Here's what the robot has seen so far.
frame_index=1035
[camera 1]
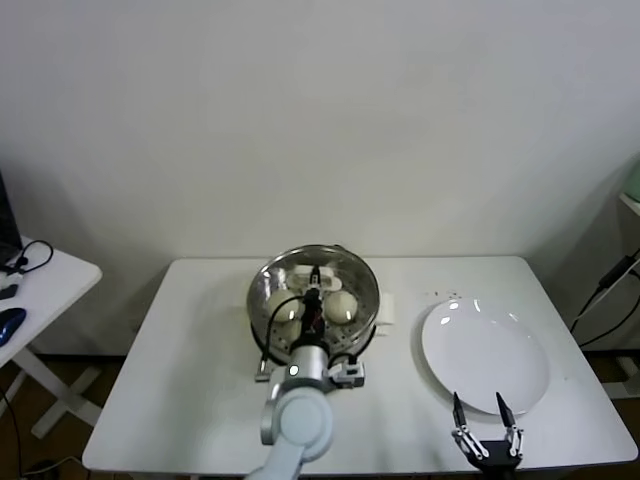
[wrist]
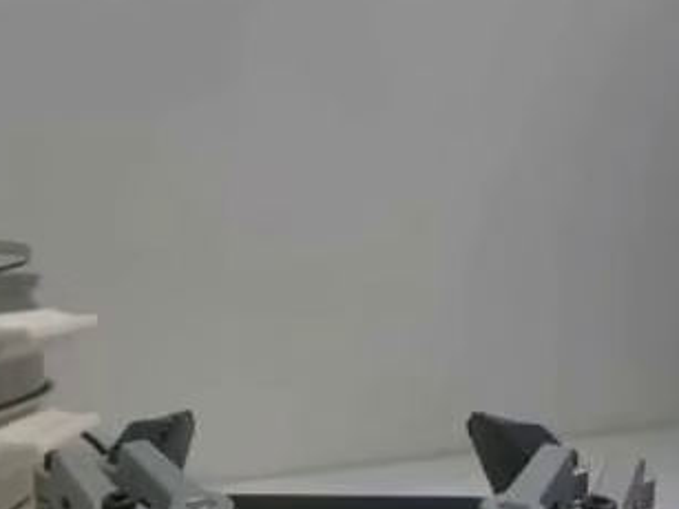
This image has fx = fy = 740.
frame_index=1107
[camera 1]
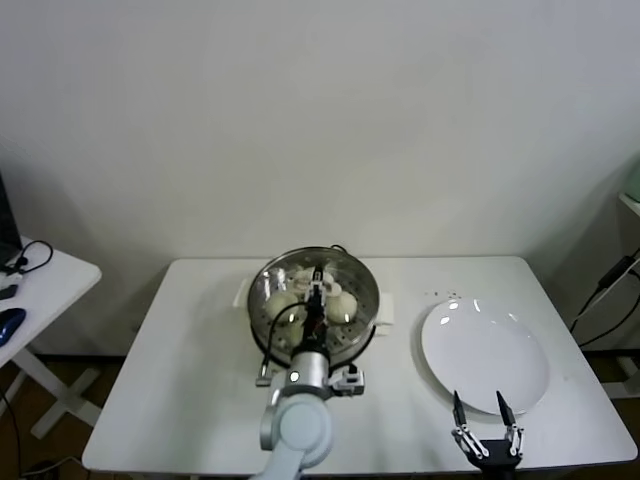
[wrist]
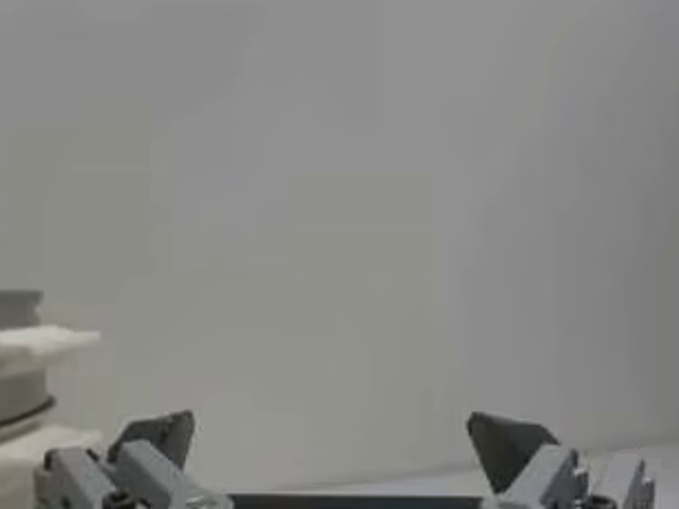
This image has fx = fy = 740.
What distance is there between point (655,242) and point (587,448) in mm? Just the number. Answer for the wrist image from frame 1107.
219
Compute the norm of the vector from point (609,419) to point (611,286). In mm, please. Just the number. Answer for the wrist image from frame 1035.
133
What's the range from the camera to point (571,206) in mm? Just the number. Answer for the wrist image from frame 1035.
750
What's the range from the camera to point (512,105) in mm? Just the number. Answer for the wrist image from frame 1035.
743
